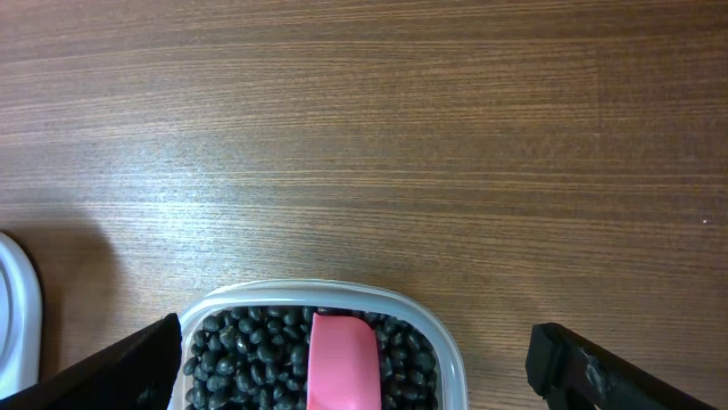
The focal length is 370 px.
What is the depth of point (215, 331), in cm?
20.4
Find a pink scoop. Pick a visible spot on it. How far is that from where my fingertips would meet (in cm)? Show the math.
Where the fingertips would meet: pixel (359, 339), depth ≈ 9.5 cm
Pink scoop: pixel (342, 352), depth ≈ 18.7 cm
Forward = object depth − fingertip depth = 18.7 − 9.5 = 9.2 cm
Right of the fingertips ≈ -0.9 cm
Down from the fingertips ≈ 4.1 cm
Straight-line distance = √(forward² + right² + down²) = √(9.2² + (-0.9)² + 4.1²) = 10.1 cm
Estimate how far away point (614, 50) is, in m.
0.235
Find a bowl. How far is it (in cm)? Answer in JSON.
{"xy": [324, 294], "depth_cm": 18.8}
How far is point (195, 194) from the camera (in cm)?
29.1
